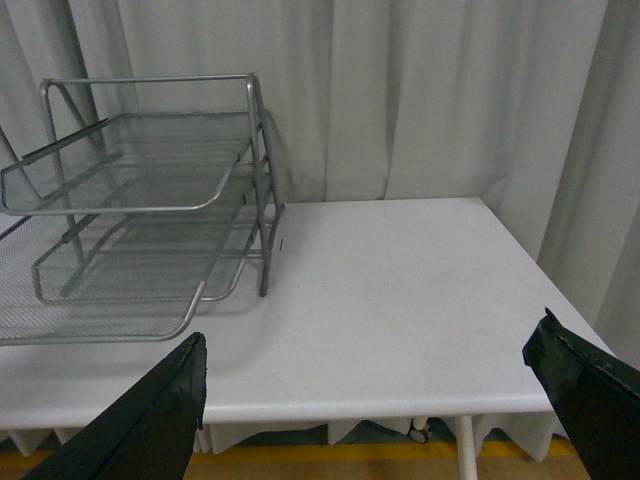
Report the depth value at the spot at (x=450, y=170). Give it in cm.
77.4cm.

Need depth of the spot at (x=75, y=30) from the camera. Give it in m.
0.623m.

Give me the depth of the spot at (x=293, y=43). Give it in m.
0.626m.

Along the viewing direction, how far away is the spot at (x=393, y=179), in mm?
777mm.

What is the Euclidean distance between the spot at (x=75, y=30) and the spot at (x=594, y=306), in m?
1.076m.

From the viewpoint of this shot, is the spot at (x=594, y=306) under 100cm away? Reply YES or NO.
YES.

